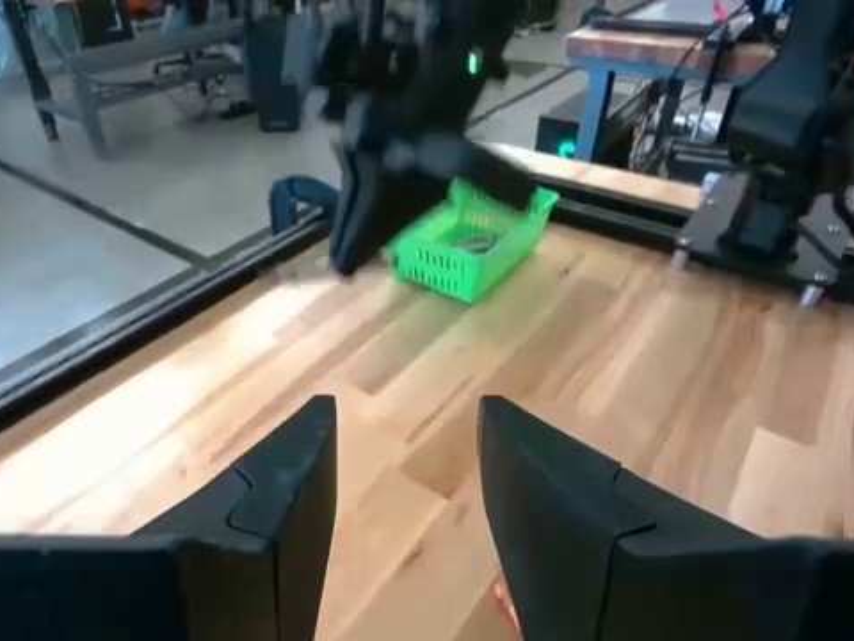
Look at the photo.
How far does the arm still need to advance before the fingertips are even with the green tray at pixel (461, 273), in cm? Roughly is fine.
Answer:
Along the tool axis, the green tray at pixel (461, 273) sits beyond the tool tip by 38 centimeters.
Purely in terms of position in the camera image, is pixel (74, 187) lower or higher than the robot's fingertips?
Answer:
In the camera image, pixel (74, 187) appears higher than the robot's fingertips.
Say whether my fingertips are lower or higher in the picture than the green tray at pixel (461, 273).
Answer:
The fingertips are lower in the picture.
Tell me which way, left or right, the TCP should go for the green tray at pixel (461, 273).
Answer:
In the photo, the green tray at pixel (461, 273) is found to the right of the gripper.
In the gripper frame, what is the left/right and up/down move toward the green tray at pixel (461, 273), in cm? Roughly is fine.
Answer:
To center the green tray at pixel (461, 273) on the tool axis, the gripper moves 7 centimeters right and 7 centimeters down.
